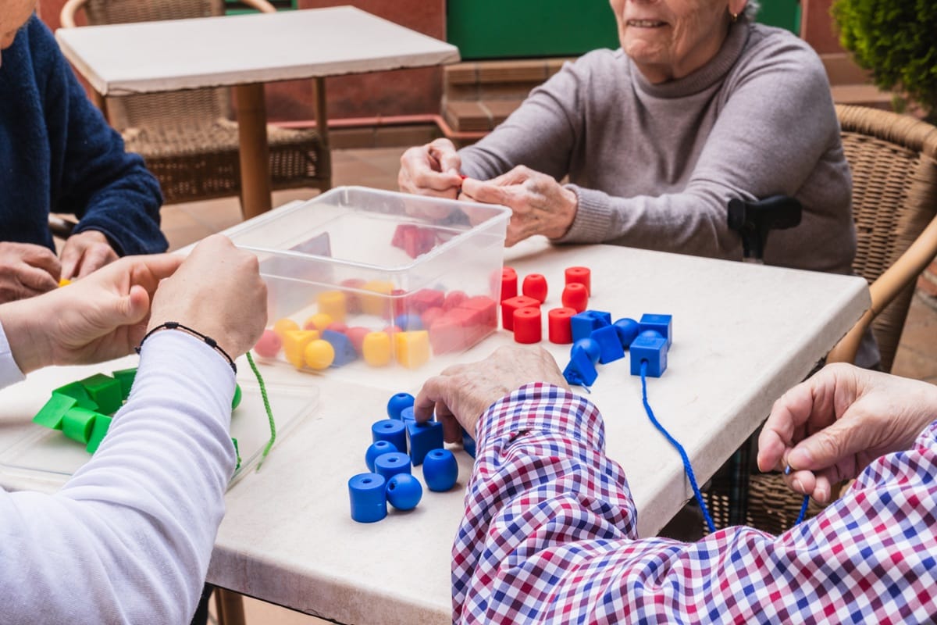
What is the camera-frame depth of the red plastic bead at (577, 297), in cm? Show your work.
Edges: (576, 282), (576, 312)
Real size across the line of sight ≈ 3.2 cm
Size in pixels = 312 − 282 = 30 px
Focal length ≈ 1400 px
Depth = focal length × real size / size in pixels = 1400 × 3.2 / 30 = 149.3 cm
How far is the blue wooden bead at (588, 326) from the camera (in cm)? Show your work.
Edges: (571, 330), (611, 315)
Real size across the line of sight ≈ 3.8 cm
Size in pixels = √((611 − 571)² + (330 − 315)²) = 43 px
Depth = focal length × real size / size in pixels = 1400 × 3.8 / 43 = 123.7 cm
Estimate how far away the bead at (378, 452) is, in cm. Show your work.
Edges: (367, 468), (392, 443)
Real size across the line of sight ≈ 2.8 cm
Size in pixels = √((392 − 367)² + (468 − 443)²) = 35 px
Depth = focal length × real size / size in pixels = 1400 × 2.8 / 35 = 112.0 cm
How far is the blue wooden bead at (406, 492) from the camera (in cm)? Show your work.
Edges: (404, 473), (404, 511)
Real size across the line of sight ≈ 2.7 cm
Size in pixels = 511 − 473 = 38 px
Depth = focal length × real size / size in pixels = 1400 × 2.7 / 38 = 99.5 cm
